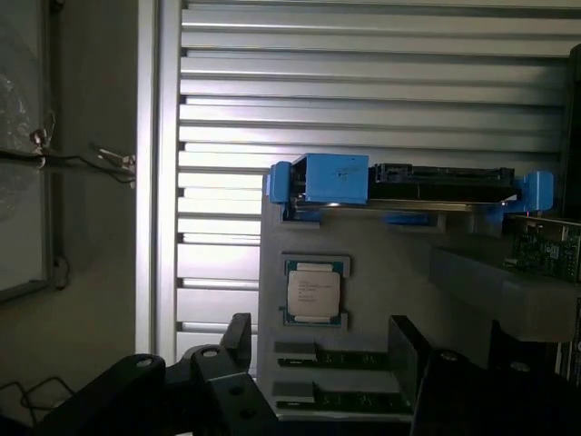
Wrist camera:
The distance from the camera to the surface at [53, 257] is 110.3 cm.
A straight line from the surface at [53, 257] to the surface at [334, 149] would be 112.5 cm long.
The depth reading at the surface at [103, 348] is 119.4 cm.
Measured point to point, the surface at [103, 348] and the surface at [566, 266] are 132.0 cm apart.
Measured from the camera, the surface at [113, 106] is 112.1 cm away.
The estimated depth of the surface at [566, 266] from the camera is 22.9 cm.
